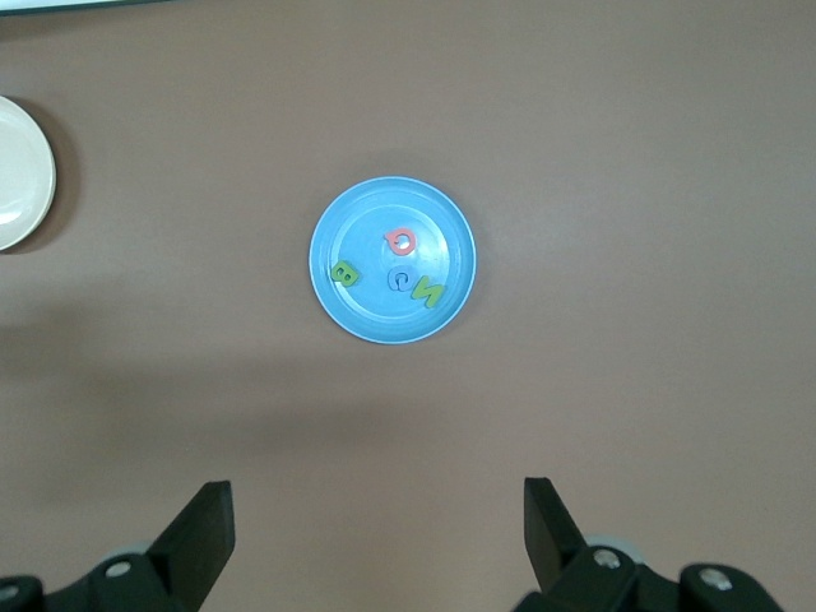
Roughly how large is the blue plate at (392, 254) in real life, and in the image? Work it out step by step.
True span ≈ 19.7 cm
Edges: (393, 177), (393, 343)
Span in pixels = 343 - 177 = 166 px
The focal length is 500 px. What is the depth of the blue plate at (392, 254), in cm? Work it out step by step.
Depth = focal length · true span / span in pixels = 500 · 19.7 / 166 = 59.3 cm
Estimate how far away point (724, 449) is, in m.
0.598
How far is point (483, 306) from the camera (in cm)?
60.4
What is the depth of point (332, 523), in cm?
62.8
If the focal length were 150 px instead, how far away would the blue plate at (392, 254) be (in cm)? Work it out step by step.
Depth = focal length · true span / span in pixels = 150 · 19.7 / 166 = 17.8 cm
